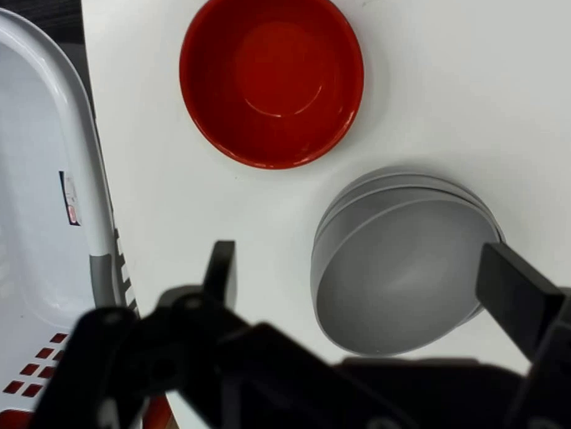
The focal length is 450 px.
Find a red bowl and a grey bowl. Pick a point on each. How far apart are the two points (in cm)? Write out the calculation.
Red bowl: at (271, 64), depth ≈ 44.1 cm
Grey bowl: at (406, 226), depth ≈ 47.1 cm
Offset in the image plane ≈ 21.2 cm
Depth offset = 47.1 - 44.1 = 3.0 cm
Straight-line distance = sqrt(offset in the image plane^2 + depth offset^2) = sqrt(21.2^2 + 3.0^2) = 21.4 cm
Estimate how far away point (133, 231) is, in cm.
56.0
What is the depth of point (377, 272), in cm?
49.0
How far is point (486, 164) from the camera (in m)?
0.45
